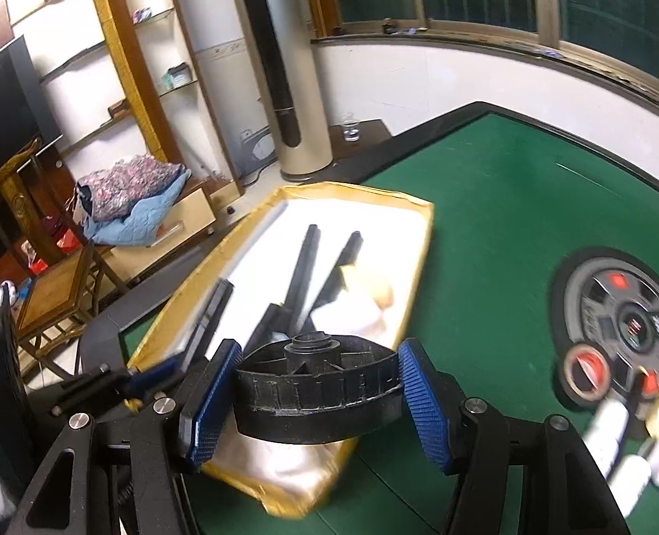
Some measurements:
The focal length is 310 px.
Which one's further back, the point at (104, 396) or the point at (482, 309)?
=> point at (482, 309)
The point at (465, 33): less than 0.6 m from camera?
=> No.
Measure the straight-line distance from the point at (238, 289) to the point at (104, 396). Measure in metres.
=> 0.169
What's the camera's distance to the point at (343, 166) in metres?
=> 0.440
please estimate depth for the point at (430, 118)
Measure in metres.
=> 1.349
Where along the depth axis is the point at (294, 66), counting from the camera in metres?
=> 1.377
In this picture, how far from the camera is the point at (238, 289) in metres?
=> 0.292
